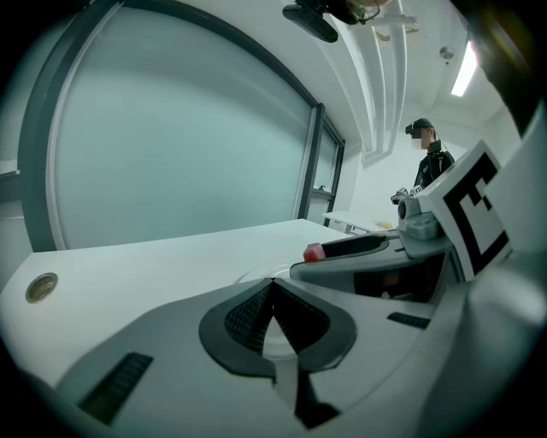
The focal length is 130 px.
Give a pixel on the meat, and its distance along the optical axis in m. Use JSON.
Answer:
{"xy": [314, 252], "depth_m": 0.125}

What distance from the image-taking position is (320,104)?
0.932 m

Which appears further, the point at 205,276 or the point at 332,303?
the point at 205,276

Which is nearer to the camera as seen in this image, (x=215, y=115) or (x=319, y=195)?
(x=215, y=115)

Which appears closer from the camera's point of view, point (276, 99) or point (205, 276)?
point (205, 276)

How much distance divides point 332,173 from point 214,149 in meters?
1.655

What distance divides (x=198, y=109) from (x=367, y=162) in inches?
113.52

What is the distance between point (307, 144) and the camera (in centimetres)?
106.4

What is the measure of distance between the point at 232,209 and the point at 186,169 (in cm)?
33.3

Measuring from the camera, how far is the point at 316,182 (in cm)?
144.0

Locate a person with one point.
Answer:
(427,159)

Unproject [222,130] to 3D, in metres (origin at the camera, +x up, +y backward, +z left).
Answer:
(0.440, -0.551, 0.250)

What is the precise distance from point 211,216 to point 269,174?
1.588 ft

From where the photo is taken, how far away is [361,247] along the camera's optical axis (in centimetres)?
13.9

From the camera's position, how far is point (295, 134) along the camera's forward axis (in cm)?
94.3

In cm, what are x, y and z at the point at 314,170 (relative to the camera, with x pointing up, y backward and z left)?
(43.7, -111.8, -38.2)

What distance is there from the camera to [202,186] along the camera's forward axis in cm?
57.6

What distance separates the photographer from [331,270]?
0.296 feet

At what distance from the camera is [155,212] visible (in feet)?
1.457
